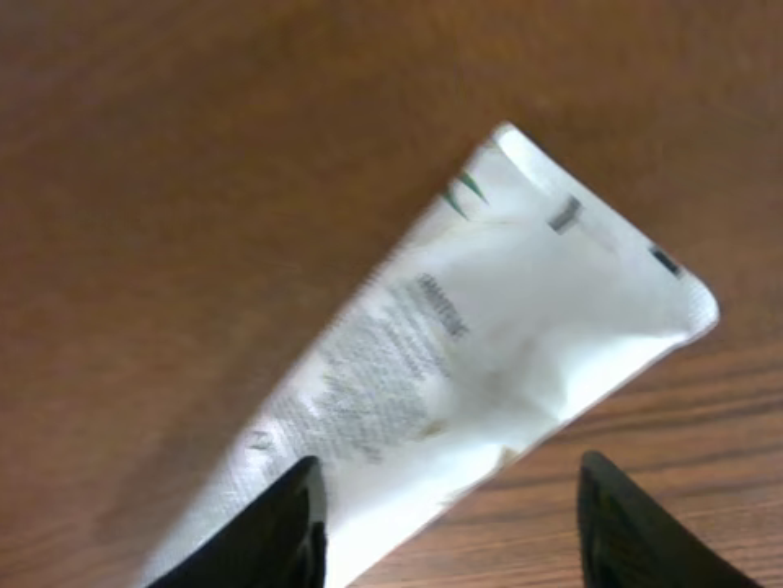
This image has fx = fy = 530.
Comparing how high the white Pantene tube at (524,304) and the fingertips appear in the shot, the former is higher.
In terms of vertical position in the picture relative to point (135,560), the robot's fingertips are further up.
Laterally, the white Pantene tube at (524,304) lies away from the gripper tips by 0.8 inches right.
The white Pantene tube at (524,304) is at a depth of 5.7 inches.
